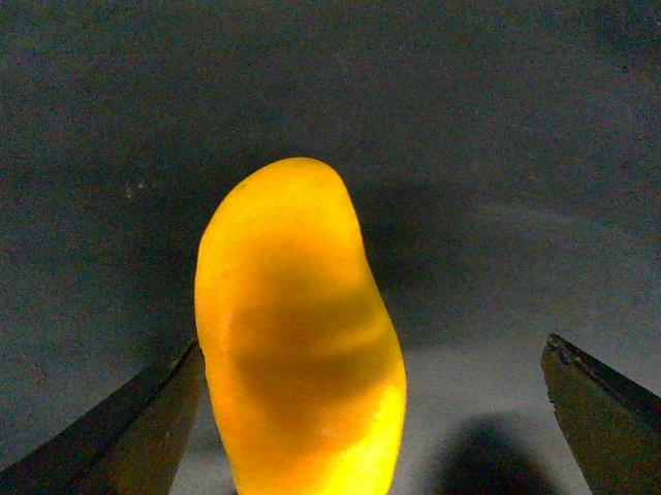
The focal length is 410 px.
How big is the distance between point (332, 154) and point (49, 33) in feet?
0.396

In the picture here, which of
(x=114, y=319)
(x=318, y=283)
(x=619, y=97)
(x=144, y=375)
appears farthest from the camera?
(x=619, y=97)

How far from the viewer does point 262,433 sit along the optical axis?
106 millimetres

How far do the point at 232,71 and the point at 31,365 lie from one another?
0.444 ft

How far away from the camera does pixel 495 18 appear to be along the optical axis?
0.617 feet

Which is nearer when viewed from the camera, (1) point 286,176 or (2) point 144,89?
(1) point 286,176

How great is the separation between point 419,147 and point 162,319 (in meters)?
0.125

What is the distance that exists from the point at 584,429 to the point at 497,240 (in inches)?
3.91

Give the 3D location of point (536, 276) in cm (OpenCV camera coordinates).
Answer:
(8.8, 1.1, 17.7)

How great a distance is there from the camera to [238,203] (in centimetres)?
12.5

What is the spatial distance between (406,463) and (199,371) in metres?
0.095

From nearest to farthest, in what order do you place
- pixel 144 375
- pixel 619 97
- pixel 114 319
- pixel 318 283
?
pixel 144 375
pixel 318 283
pixel 114 319
pixel 619 97

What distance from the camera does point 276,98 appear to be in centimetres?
16.9

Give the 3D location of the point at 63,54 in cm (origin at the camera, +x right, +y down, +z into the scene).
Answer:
(-10.6, -7.8, 16.0)

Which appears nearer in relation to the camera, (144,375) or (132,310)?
(144,375)

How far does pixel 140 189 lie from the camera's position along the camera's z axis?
0.158m

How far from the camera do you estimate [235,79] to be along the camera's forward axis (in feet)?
0.552

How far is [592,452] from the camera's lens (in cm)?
8.5

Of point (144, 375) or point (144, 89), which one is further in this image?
point (144, 89)

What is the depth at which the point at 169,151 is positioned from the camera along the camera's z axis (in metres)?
0.161

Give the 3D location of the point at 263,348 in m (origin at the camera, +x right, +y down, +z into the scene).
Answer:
(-0.018, 0.025, 0.108)

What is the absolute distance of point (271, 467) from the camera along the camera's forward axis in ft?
0.348
